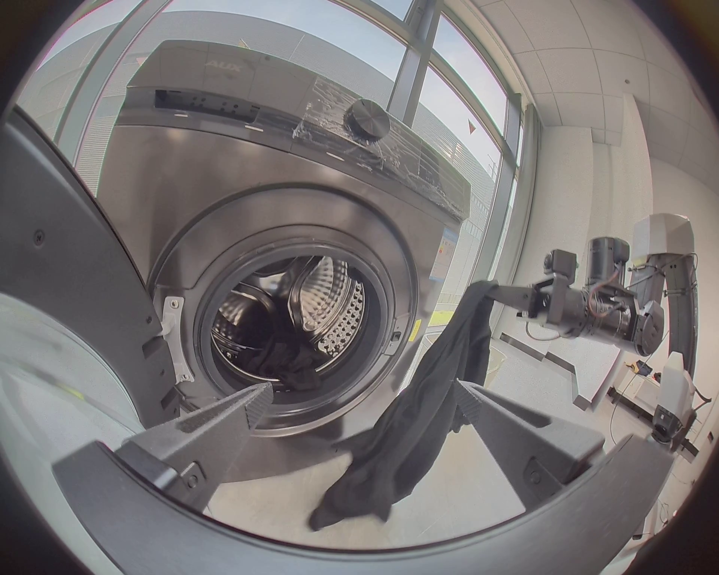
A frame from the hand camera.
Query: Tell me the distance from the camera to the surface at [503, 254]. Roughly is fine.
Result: ~1.77 meters
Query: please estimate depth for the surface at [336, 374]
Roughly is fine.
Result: ~0.41 meters
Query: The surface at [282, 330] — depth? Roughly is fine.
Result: ~0.55 meters
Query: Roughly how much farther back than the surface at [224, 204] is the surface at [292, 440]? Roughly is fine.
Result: ~0.18 meters
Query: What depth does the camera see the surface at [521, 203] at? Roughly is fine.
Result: ~1.61 meters
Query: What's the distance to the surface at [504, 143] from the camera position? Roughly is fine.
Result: ~1.41 meters
